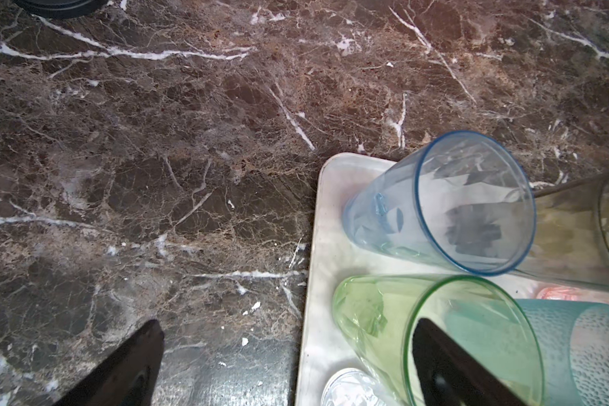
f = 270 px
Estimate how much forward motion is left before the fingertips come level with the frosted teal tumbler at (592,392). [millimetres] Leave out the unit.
33
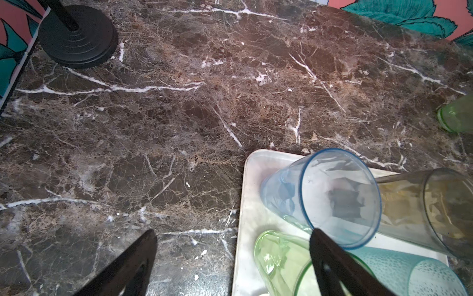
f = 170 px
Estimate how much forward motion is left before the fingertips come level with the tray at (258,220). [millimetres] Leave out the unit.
124
